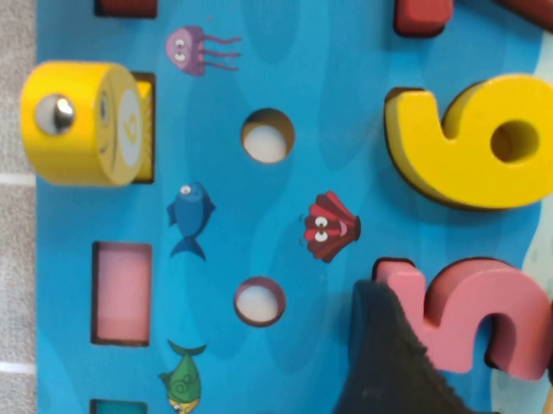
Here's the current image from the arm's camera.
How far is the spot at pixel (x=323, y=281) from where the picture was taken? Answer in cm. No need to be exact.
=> 12
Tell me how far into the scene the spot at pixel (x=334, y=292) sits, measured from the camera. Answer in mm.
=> 123
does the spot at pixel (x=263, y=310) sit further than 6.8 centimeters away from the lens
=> yes
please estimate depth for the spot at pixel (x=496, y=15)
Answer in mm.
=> 114
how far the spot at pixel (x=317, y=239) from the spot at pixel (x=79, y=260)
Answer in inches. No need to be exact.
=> 2
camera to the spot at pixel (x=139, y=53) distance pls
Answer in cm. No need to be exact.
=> 12
